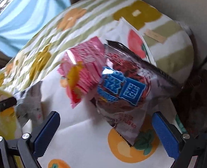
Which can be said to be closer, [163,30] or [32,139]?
[32,139]

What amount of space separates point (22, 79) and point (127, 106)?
35.55 inches

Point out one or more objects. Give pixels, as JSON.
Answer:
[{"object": "blue curtain", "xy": [21, 6]}]

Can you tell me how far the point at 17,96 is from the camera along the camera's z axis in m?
0.198

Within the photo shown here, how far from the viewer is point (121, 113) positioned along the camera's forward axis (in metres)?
0.123

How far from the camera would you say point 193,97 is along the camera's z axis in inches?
17.34

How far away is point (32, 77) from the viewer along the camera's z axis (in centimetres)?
63.7

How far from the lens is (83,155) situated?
169 millimetres

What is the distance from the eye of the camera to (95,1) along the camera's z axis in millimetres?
684

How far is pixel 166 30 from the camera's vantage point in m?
0.356

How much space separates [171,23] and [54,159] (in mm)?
618

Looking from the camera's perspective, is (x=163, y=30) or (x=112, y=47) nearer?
(x=112, y=47)

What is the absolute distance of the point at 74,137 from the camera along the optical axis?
18.9 cm

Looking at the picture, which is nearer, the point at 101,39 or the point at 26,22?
the point at 101,39

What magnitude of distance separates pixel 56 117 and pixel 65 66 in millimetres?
98

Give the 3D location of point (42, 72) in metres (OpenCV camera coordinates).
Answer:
(-0.373, -0.068, 0.591)

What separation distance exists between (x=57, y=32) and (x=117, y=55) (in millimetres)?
784

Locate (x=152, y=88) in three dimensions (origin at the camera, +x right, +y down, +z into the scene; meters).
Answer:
(0.047, 0.004, 0.095)
